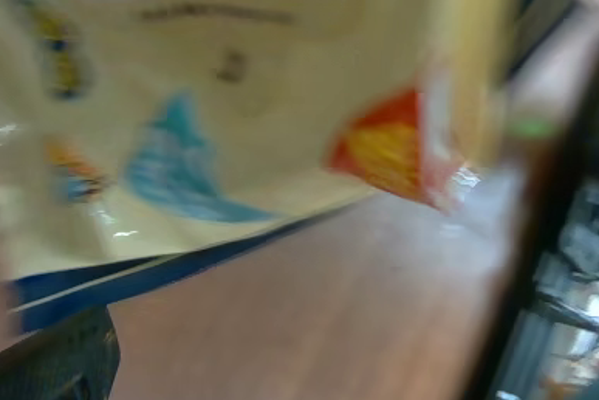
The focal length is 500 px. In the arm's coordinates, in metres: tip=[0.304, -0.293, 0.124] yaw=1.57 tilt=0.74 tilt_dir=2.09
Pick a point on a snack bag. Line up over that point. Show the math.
Snack bag: at (123, 110)
Where the gripper would land: (155, 204)
Gap right in the picture ≈ -0.011 m
Gap up in the picture ≈ 0.037 m
Picture right, in the arm's axes = (cos(yaw), sin(yaw)) = (cos(1.57), sin(1.57)) = (0.001, 1.000)
Picture up, in the arm's axes = (-sin(yaw), cos(yaw)) = (-1.000, 0.001)
Move = gap right × picture right + gap up × picture up = -0.011 × (0.001, 1.000) + 0.037 × (-1.000, 0.001) = (-0.037, -0.011) m
New position = tip + move = (0.304, -0.293) + (-0.037, -0.011) = (0.267, -0.304) m
Distance to move = √((-0.037)² + (-0.011)²) = 0.039 m
Lined up to begin with (within 0.02 m)? 0.039 ≥ 0.02, so no
